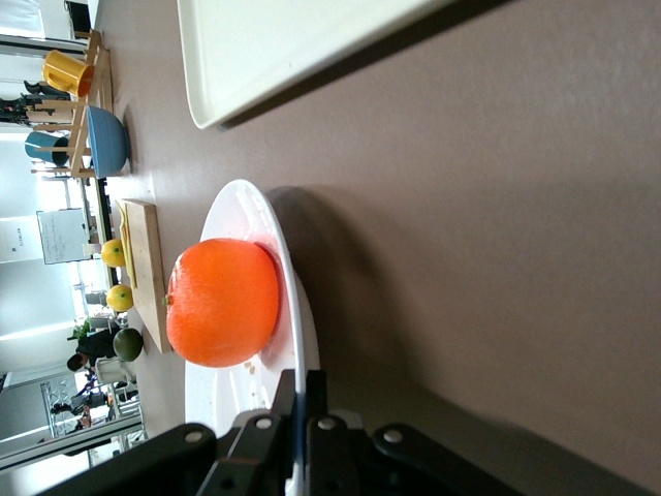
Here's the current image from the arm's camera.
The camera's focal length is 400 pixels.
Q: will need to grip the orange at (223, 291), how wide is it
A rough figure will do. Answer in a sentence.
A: The estimated width of the orange at (223, 291) is 2 inches.
